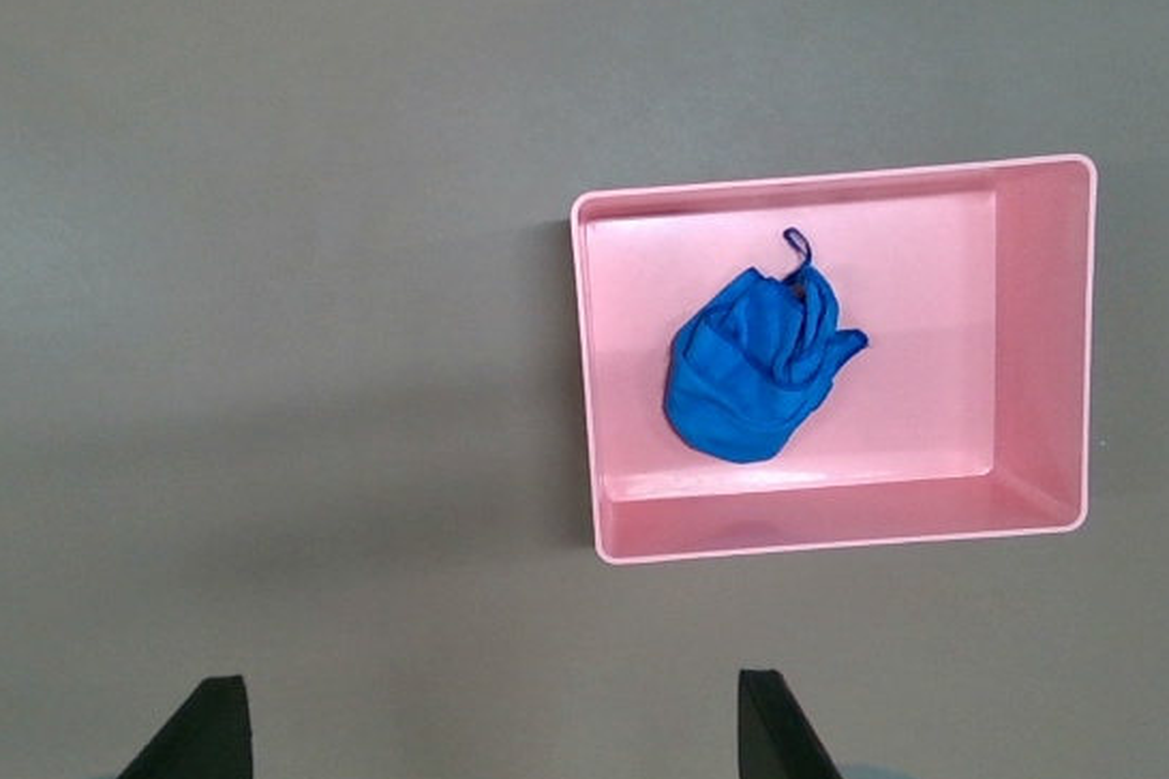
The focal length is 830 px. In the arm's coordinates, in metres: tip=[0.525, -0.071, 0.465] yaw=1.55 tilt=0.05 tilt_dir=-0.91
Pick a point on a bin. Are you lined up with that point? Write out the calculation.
Bin: at (589, 384)
Spot straight below the gripper: (554, 371)
Error right in the image ~ 0.025 m
Error up in the image ~ 0.003 m
Image right, in the arm's axes = (cos(yaw), sin(yaw)) = (cos(1.55), sin(1.55)) = (0.021, 1.000)
Image up, in the arm's axes = (-sin(yaw), cos(yaw)) = (-1.000, 0.021)
Move = error right * image right + error up * image up = 0.025 * (0.021, 1.000) + 0.003 * (-1.000, 0.021) = (-0.002, 0.025) m
Goal = tip + move = (0.525, -0.071) + (-0.002, 0.025) = (0.523, -0.046) m
Distance to move = sqrt((-0.002)**2 + 0.025**2) = 0.025 m
Lined up (within 0.02 m)? 0.025 >= 0.02, so no
